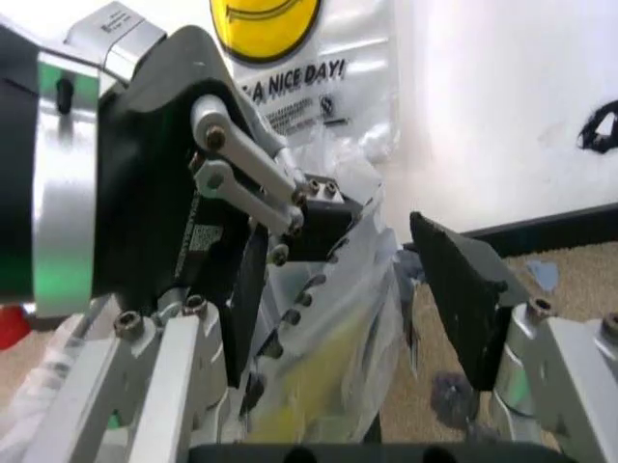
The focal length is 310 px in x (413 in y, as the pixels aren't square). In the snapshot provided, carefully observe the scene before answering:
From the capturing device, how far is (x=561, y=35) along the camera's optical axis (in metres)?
0.384

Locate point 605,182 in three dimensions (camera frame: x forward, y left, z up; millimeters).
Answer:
(454, -442, 56)

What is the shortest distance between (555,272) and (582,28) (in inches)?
10.12

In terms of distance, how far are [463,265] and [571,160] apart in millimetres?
498

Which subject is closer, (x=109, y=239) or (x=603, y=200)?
(x=109, y=239)

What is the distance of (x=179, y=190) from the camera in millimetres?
95

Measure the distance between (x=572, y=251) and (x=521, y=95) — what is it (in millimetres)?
222

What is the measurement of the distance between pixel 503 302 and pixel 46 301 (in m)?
0.118

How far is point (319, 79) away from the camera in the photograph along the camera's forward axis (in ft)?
1.378

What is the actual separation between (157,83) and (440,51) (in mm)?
417

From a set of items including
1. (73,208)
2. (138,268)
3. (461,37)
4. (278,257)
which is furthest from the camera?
(461,37)

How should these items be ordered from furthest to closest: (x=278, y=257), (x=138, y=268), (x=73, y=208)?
(x=278, y=257) → (x=138, y=268) → (x=73, y=208)

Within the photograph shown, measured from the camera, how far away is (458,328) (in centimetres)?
9.6

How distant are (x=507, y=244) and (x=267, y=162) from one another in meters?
0.538

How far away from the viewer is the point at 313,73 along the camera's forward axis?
41.8 centimetres

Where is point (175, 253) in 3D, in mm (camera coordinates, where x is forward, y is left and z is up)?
(107, 45, -5)

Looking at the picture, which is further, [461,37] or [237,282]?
[461,37]

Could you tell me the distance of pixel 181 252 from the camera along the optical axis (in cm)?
10.8

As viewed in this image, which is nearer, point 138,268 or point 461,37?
point 138,268

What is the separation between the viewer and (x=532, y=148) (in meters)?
0.447

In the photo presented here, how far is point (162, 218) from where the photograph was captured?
9.7cm

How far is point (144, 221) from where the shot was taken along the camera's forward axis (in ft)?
0.311

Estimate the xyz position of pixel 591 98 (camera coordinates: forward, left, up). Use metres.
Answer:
(0.410, -0.379, 0.134)
